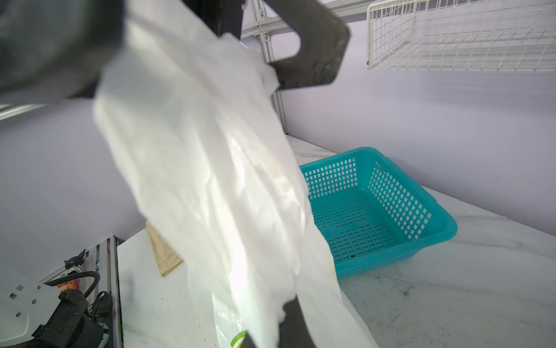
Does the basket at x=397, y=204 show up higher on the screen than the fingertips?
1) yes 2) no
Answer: 1) yes
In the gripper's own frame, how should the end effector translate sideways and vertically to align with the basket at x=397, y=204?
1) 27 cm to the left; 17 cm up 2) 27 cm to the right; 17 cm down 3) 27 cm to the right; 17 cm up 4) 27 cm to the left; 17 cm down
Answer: 2) 27 cm to the right; 17 cm down
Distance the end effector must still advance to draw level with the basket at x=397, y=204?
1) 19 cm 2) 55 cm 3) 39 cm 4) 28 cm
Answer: 4) 28 cm
